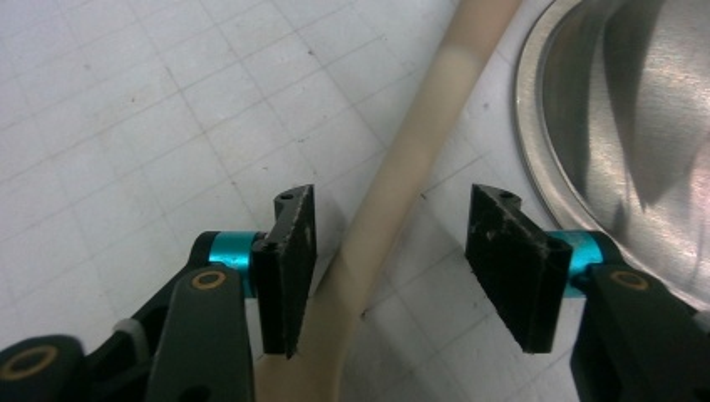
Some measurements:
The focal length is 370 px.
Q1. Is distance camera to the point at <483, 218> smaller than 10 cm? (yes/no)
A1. yes

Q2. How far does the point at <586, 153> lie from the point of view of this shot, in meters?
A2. 0.113 m

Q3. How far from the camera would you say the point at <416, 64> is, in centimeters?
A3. 12.9 cm

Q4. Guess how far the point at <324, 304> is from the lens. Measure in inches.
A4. 4.0 in

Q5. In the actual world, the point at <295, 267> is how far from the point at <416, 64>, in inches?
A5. 3.5 in

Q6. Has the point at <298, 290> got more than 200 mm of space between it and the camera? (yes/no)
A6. no

